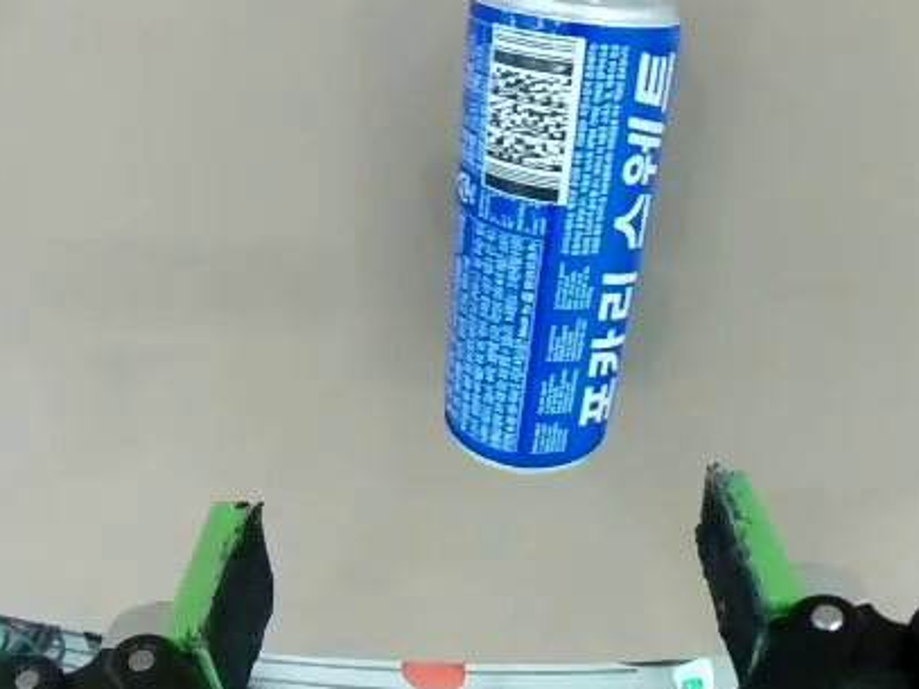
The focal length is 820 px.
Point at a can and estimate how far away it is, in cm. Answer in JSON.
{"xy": [572, 50], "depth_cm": 17.4}
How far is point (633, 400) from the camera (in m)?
0.274
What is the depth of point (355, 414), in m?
0.293
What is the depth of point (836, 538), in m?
0.295
